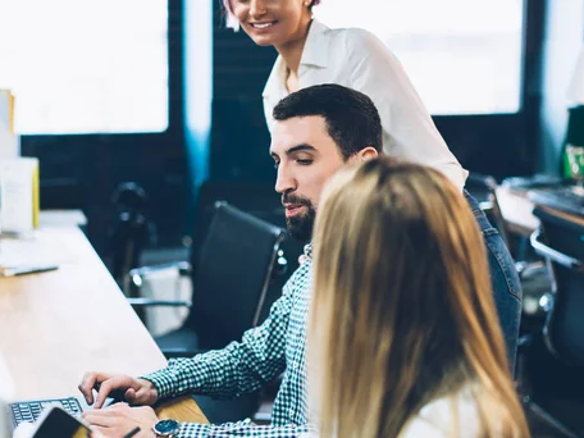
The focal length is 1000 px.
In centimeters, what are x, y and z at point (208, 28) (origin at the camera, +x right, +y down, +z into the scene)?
(-42, -95, 500)

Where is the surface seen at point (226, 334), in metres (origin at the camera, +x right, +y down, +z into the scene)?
(-0.18, 0.32, 2.74)

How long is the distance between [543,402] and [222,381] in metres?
2.24

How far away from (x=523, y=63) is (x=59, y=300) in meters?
3.94

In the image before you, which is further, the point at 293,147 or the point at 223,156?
the point at 223,156

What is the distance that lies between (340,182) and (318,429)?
0.31m

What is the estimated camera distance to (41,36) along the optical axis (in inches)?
201

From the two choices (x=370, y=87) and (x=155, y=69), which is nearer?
(x=370, y=87)

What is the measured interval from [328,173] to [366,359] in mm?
786

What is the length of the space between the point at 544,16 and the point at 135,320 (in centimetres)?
408

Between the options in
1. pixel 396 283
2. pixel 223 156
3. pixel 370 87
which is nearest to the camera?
pixel 396 283

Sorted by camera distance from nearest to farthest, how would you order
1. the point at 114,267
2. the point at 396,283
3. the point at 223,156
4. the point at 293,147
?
the point at 396,283
the point at 293,147
the point at 114,267
the point at 223,156

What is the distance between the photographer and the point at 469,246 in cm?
119

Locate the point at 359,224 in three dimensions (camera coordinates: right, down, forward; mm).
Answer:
(79, 7, 1174)

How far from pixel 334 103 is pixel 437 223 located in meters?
0.81

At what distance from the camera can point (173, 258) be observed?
544cm

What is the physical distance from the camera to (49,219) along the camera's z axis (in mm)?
3867

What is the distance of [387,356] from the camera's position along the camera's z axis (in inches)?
45.9

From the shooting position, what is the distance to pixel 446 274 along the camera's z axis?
3.82 feet

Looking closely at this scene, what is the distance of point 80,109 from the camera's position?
5219 millimetres

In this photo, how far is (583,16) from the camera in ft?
17.9

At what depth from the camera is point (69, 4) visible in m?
5.12

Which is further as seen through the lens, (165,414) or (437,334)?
(165,414)
